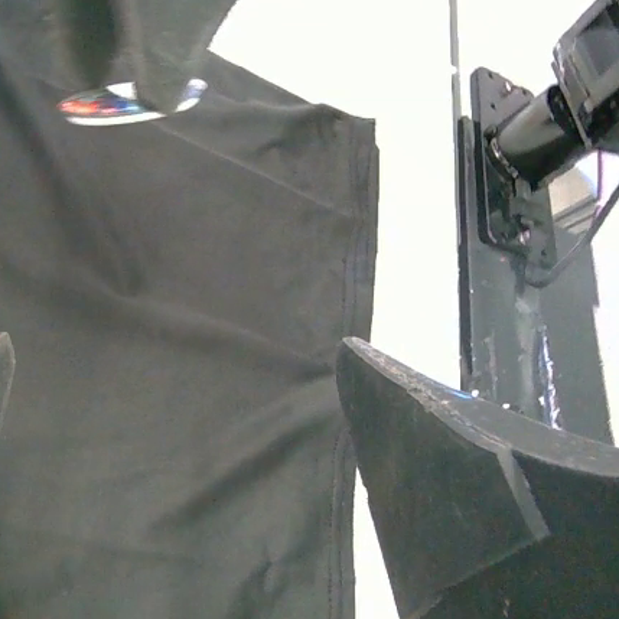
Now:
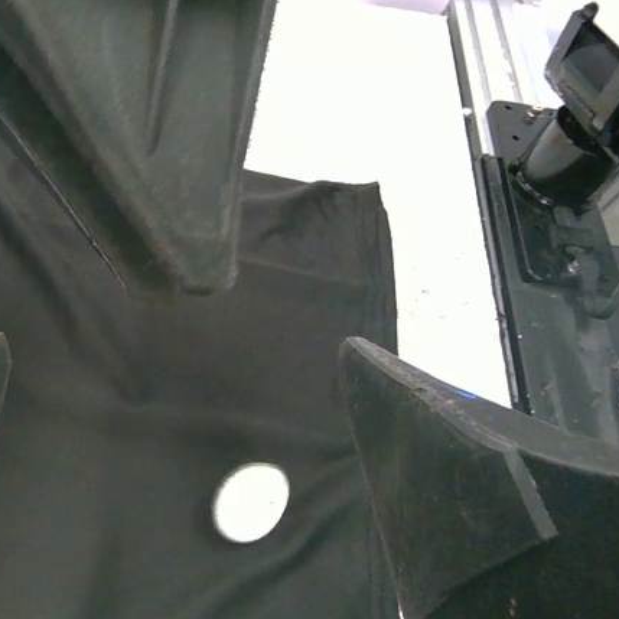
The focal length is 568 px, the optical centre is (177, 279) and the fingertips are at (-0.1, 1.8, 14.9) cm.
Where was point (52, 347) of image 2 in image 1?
[39, 220]
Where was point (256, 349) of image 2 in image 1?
[246, 260]
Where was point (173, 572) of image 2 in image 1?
[154, 466]
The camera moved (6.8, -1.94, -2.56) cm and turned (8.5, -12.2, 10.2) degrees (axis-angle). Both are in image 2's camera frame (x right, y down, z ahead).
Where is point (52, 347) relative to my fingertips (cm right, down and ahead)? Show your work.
In image 1: (39, 220)
Lens distortion: small
Corrected for the turn = (39, 220) rotated by (-8.5, 12.2, -10.2) degrees = (162, 319)
Shift in x = 162 - 52 = 110 px
Pixels from centre = 162 - 177 = -15 px
Depth = (focal length * move right - pixels from centre * move ahead) / shift = (568 * 6.8 - (-15) * (-2.56)) / 110 = (3862.4 - 38.4) / 110 = 3824 / 110 = 34.8 cm
Right of the camera = (x - centre x) * depth / focal length = (52 - 177) * 34.8 / 568 = -7.7 cm
Down from the camera = (y - centre y) * depth / focal length = (347 - 279) * 34.8 / 568 = 4.2 cm
From the fingertips = (right, down, depth) - fingertips = (-7.7, 4.2, 34.8) - (-0.1, 1.8, 14.9) = (-7.6, 2.4, 19.9) cm
Is that point where the fingertips would close? no
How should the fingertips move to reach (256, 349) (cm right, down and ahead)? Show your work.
In image 1: (246, 260)
Lens distortion: small
Corrected for the turn = (246, 260) rotated by (-8.5, 12.2, -10.2) degrees = (377, 322)
Shift in x = 377 - 256 = 121 px
Pixels from centre = 377 - 177 = 200 px
Depth = (focal length * move right - pixels from centre * move ahead) / shift = (568 * 6.8 - 200 * (-2.56)) / 121 = (3862.4 - (-512)) / 121 = 4374.4 / 121 = 36.2 cm
Right of the camera = (x - centre x) * depth / focal length = (256 - 177) * 36.2 / 568 = 5.0 cm
Down from the camera = (y - centre y) * depth / focal length = (349 - 279) * 36.2 / 568 = 4.5 cm
From the fingertips = (right, down, depth) - fingertips = (5.0, 4.5, 36.2) - (-0.1, 1.8, 14.9) = (5.1, 2.7, 21.3) cm
Is that point where the fingertips would close? no
